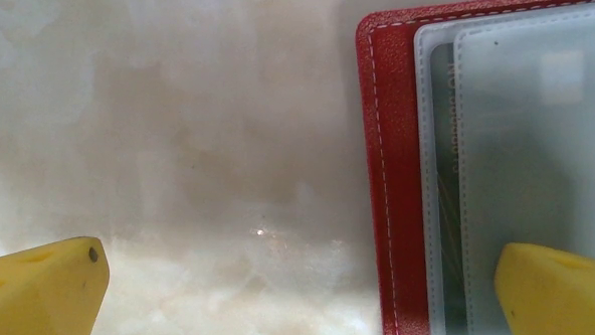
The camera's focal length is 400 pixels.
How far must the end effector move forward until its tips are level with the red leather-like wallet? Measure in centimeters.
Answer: About 2.3 cm
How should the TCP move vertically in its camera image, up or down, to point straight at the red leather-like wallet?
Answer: Up
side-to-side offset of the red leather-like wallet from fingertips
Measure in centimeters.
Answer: Right 2.0 cm
